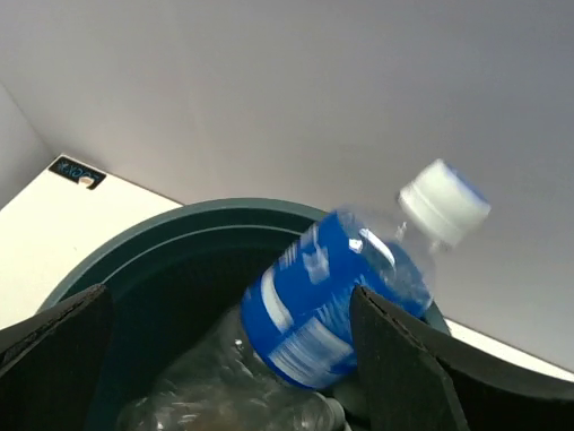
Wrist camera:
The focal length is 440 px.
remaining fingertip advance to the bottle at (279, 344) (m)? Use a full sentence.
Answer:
The along-axis distance from the fingertips to the bottle at (279, 344) works out to 0.014 m.
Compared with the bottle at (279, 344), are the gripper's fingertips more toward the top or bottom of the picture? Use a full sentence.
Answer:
The gripper's fingertips are nearer the top of the picture than the bottle at (279, 344).
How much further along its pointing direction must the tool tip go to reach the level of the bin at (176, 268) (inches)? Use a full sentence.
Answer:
The remaining forward travel before the fingers are even with the bin at (176, 268) is 3.7 in.
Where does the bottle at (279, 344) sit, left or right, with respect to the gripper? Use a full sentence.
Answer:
With the gripper as reference, the bottle at (279, 344) sits to the right.
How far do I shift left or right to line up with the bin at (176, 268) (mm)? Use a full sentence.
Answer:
Centering the tool tip on the bin at (176, 268) calls for a sideways translation of 43 mm to the left.
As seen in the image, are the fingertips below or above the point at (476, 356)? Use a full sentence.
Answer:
In the image, the fingertips are above the point at (476, 356).
